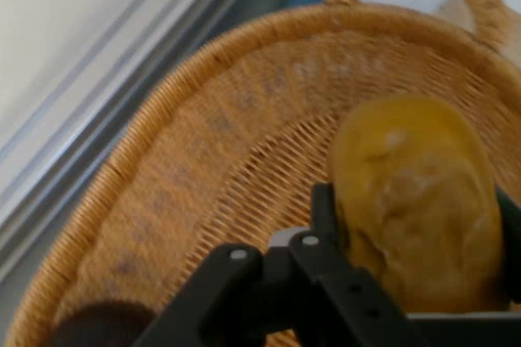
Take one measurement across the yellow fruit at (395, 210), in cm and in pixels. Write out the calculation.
Real size ≈ 4.0 cm
Endpoints: (339, 219), (496, 194)
Apparent size = √((496 - 339)² + (219 - 194)²) = 159 px
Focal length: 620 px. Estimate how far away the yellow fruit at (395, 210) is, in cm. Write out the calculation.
Depth = focal length × real size / apparent size = 620 × 4.0 / 159 = 15.6 cm
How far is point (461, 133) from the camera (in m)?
0.162
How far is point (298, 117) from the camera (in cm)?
43.0
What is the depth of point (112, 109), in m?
0.527
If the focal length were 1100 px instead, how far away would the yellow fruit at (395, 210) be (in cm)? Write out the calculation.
Depth = focal length × real size / apparent size = 1100 × 4.0 / 159 = 27.7 cm
